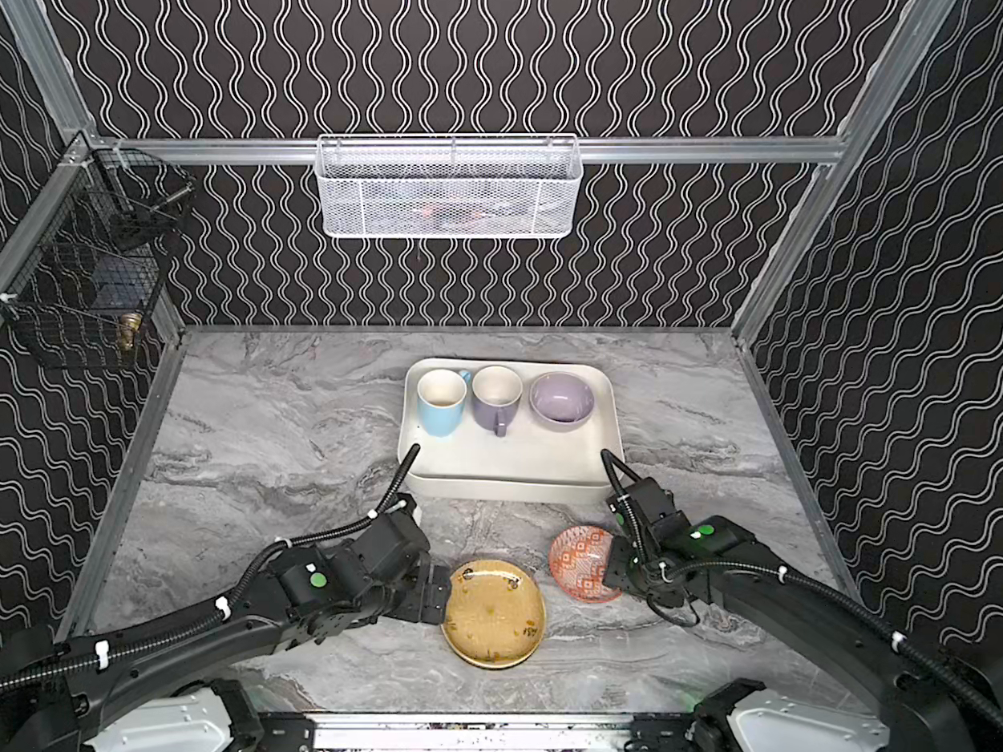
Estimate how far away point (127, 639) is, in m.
0.465
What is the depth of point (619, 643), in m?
0.847
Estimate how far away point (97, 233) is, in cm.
100.5
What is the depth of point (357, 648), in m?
0.843
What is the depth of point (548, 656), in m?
0.836
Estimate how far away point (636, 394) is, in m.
1.134
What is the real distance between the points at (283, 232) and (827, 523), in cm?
107.4
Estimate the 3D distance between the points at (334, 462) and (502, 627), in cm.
38.9
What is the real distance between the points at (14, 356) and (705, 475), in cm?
106.0
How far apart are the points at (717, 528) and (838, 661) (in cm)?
16.1
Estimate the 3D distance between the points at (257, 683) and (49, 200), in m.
0.729
